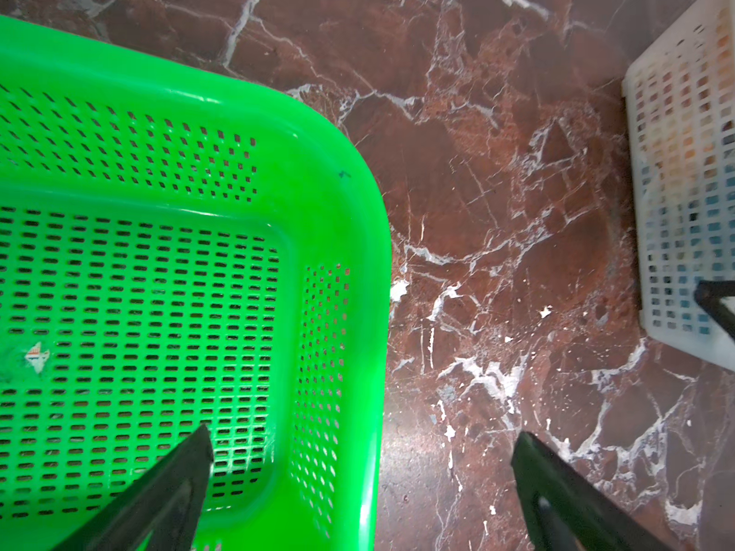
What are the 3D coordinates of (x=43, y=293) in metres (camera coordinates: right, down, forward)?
(-0.196, 0.010, 0.183)

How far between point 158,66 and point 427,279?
0.215 meters

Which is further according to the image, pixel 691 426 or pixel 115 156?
pixel 691 426

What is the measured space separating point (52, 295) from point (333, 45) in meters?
0.254

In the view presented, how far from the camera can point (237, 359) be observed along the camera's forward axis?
0.217 metres

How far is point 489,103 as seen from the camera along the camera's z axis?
11.50 inches

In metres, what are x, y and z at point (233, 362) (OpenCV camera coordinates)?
(-0.095, 0.057, 0.216)

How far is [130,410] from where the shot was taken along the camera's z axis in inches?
7.63

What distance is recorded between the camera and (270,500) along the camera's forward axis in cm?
21.5

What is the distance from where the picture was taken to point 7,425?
175 millimetres

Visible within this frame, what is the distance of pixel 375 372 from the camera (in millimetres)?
149

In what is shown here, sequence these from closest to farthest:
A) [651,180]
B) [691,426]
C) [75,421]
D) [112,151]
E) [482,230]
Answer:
[112,151]
[75,421]
[482,230]
[651,180]
[691,426]

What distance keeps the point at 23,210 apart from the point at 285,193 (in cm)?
15.8

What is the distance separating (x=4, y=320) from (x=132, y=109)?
0.151 m

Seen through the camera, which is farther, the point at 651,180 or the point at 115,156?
the point at 651,180

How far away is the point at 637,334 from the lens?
34.5cm

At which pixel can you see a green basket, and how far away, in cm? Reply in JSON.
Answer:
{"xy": [327, 143], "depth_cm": 14.5}

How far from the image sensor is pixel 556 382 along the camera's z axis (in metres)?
0.308
